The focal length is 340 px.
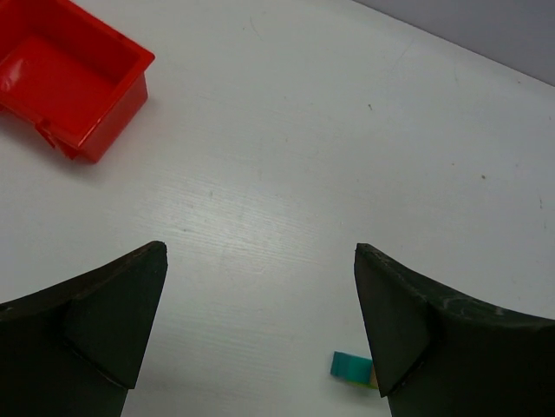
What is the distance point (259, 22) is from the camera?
465mm

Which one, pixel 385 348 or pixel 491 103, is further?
pixel 491 103

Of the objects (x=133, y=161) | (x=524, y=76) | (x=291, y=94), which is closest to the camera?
(x=133, y=161)

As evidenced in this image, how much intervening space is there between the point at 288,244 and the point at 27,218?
0.918 feet

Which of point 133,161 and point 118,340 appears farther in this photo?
point 133,161

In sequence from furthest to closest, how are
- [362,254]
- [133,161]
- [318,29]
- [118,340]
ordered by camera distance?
[318,29], [133,161], [362,254], [118,340]

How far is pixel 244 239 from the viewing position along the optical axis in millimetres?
397

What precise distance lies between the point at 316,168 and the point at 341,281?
0.15m

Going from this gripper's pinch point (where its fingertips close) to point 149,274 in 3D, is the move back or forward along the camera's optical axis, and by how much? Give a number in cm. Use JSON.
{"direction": "back", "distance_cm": 1.9}

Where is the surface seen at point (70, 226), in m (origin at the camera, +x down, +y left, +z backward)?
(0.015, 0.209, -0.353)

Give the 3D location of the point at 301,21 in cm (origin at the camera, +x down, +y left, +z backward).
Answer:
(-27.1, -4.3, -48.2)

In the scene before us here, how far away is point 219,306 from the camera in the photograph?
0.37m

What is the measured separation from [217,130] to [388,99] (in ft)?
0.84

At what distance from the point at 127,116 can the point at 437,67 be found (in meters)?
0.47

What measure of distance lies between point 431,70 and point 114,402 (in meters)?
0.59

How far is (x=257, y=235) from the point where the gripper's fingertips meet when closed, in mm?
253

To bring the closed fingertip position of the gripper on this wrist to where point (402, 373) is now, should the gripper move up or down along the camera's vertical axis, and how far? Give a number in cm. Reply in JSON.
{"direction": "down", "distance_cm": 2.8}

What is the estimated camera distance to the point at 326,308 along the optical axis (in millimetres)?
404

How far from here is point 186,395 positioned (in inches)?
13.68

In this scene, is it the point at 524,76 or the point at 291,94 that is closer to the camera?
the point at 291,94

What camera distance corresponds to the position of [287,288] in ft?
1.30

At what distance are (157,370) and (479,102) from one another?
593 mm

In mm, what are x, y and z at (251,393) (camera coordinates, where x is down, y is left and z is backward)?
(194, 21, -363)

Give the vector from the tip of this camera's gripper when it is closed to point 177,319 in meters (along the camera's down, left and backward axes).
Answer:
(0.097, 0.094, -0.211)

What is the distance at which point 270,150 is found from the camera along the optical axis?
42.9 centimetres

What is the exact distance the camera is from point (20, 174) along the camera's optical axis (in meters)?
0.35

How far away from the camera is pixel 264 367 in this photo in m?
0.37
